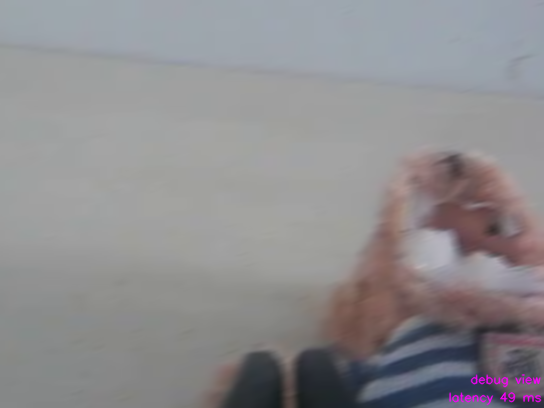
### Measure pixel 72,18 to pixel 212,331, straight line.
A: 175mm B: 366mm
B

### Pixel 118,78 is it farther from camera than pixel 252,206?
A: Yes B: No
A

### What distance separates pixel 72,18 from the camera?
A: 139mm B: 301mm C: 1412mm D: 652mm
D

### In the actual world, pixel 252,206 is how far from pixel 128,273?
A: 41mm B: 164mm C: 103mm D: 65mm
C

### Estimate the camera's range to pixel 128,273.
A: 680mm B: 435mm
B

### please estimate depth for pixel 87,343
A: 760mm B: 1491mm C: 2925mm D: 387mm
D

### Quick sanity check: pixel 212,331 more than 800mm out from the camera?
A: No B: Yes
A

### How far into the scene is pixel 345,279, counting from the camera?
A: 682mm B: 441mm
B

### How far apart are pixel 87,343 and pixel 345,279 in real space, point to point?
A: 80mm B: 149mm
B

